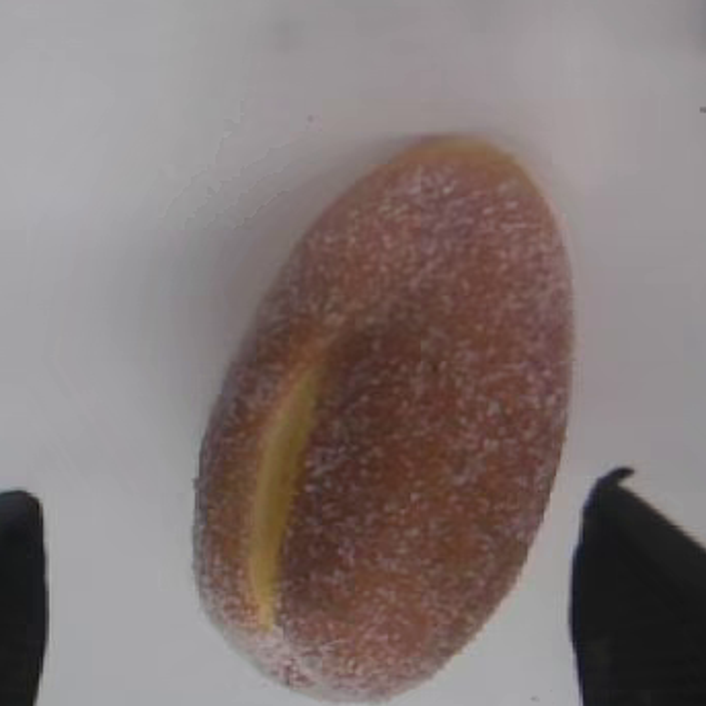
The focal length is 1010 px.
whats the distance gripper tips -> the bread at (382, 446)
Give it in cm. Reply in plain English. The bread at (382, 446) is 4.3 centimetres away.
